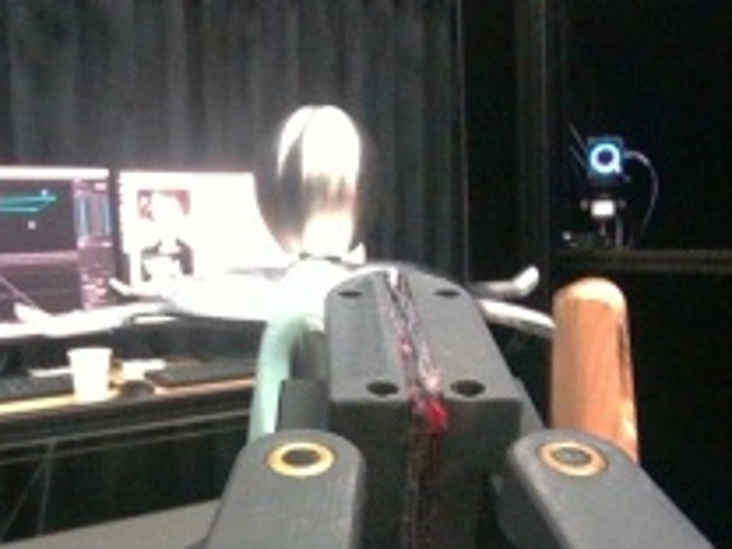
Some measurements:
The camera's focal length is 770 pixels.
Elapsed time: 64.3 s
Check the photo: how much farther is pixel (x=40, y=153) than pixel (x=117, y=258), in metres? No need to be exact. 0.3
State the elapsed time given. 64.3 s
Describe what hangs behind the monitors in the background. A dark, pleated curtain hangs behind them.
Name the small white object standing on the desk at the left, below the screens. A paper cup
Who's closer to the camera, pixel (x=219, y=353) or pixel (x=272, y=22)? pixel (x=219, y=353)
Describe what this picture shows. A dark gripper is in the foreground, with a shiny metallic rounded object, a wooden cylindrical piece, a desk with bright monitors, and a device with a glowing ring beyond it.
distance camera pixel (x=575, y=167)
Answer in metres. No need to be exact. 1.6
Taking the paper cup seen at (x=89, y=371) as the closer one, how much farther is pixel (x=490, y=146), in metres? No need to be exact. 0.3
